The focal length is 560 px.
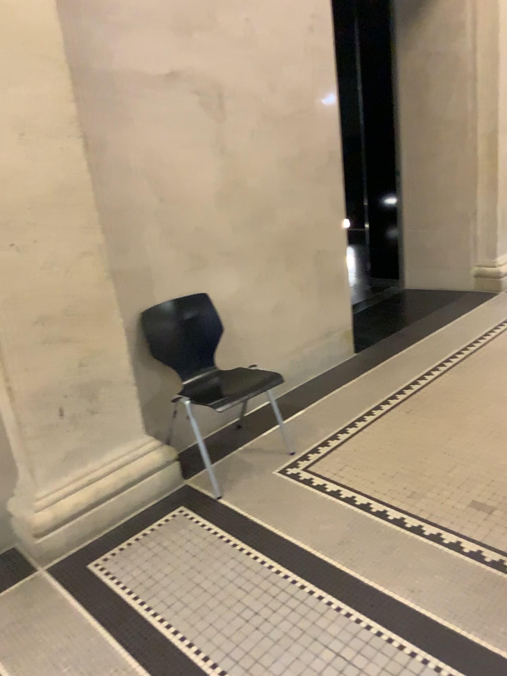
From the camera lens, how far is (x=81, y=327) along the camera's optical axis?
7.65 feet

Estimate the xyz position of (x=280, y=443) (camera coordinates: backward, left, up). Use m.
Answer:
(-2.96, -0.13, -0.57)

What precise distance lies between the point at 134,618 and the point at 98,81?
2.12 meters

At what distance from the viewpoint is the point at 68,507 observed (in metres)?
2.34

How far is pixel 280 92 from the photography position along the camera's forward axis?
3.15 meters

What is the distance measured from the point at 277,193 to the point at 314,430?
4.53ft

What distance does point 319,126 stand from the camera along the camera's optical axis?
3420 mm

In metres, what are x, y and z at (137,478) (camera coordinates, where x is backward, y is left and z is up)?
(-2.55, 0.53, -0.65)

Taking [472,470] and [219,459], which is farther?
[219,459]

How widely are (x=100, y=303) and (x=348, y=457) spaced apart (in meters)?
1.38

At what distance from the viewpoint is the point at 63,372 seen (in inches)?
90.8

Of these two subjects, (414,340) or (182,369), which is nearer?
(182,369)

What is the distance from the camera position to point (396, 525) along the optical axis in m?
2.23

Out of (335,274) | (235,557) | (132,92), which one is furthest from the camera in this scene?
(335,274)

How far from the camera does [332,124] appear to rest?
3500mm

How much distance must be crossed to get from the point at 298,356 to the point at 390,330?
3.87 feet

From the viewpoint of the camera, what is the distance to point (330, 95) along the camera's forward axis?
11.3 feet

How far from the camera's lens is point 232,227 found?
3072 millimetres

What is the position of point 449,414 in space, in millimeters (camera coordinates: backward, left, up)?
(-3021, -1048, -424)

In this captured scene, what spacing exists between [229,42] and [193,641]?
2.70 metres

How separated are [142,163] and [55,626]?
6.35 ft

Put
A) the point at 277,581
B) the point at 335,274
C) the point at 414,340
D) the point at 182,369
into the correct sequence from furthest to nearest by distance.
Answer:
the point at 414,340 > the point at 335,274 > the point at 182,369 > the point at 277,581

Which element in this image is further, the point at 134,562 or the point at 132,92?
the point at 132,92
